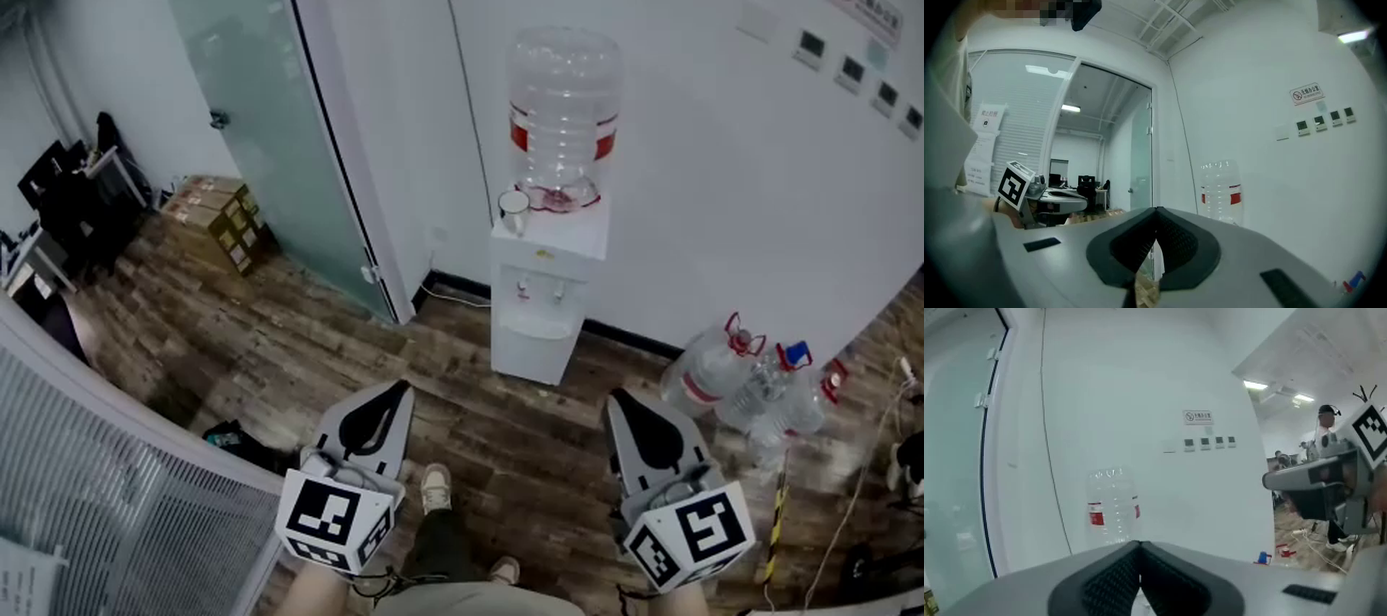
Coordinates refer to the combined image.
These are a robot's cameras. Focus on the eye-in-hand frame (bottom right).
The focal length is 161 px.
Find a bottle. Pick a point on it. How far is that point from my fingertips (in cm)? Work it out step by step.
Where the fingertips would meet: at (1144, 538), depth ≈ 11.0 cm
Bottle: at (1112, 506), depth ≈ 66.7 cm
Ahead = object depth - fingertip depth = 66.7 - 11.0 = 55.7 cm
Right of the fingertips ≈ -9.6 cm
Down from the fingertips ≈ 12.8 cm
Straight-line distance = √(ahead² + right² + down²) = √(55.7² + (-9.6)² + 12.8²) = 58.0 cm
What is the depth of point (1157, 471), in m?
1.032
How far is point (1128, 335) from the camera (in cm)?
118.3
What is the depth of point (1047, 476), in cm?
91.2
